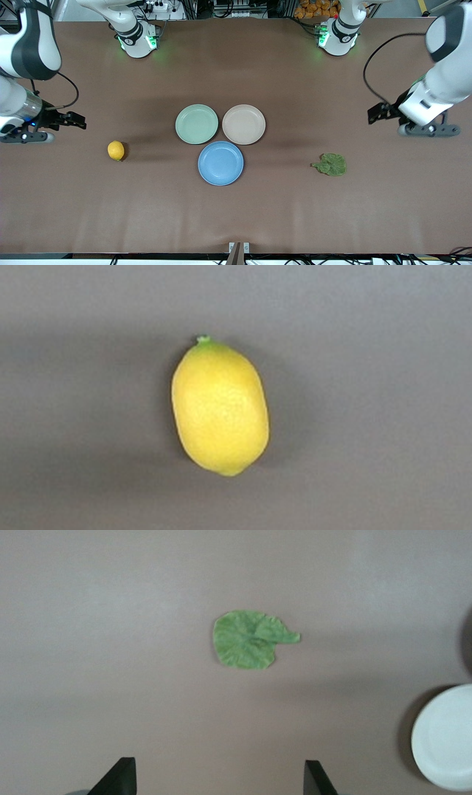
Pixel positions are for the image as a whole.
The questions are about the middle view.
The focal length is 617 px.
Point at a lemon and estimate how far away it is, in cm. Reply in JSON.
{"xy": [219, 408], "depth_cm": 38.2}
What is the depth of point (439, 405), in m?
0.43
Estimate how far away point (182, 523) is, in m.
0.46
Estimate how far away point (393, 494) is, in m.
0.45
